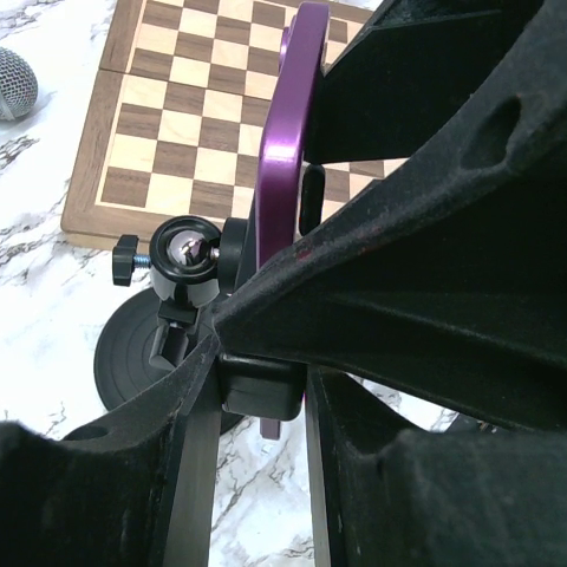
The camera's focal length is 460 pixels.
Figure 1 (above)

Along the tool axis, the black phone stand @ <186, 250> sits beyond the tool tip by 2.9 cm.
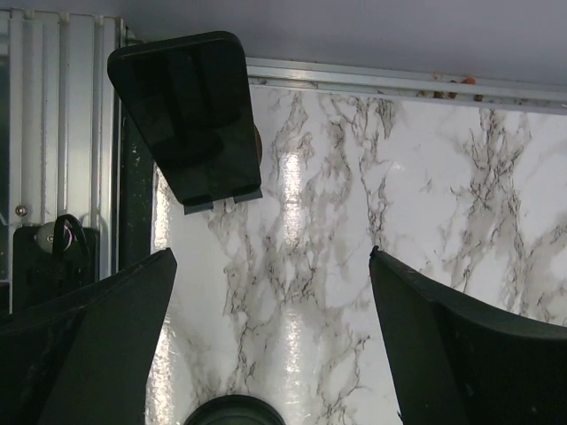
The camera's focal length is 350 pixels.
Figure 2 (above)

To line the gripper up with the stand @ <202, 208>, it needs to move 6.4 cm left.
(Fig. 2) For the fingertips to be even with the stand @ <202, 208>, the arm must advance 11.3 cm.
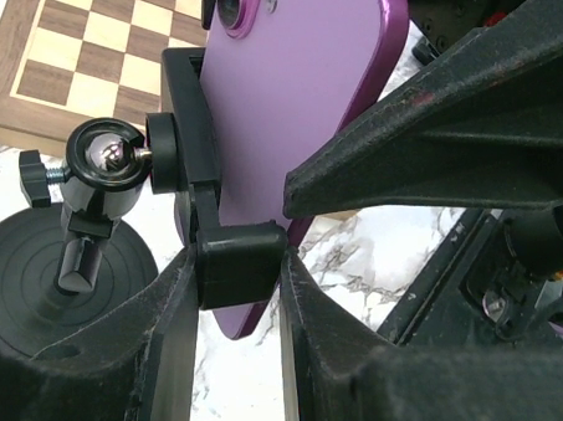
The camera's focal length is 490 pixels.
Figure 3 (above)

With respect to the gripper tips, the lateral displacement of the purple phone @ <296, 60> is 1.5 cm right.
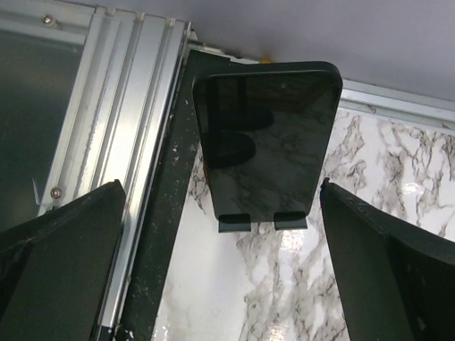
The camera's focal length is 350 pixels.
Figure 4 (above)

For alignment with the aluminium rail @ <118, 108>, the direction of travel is left.
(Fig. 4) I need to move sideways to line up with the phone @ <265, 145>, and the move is 2.3 cm right.
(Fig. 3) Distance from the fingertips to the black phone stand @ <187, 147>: 3.9 cm.
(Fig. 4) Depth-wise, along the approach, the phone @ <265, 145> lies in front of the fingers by 4.6 cm.
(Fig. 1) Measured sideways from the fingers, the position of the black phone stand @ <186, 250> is 2.7 cm left.
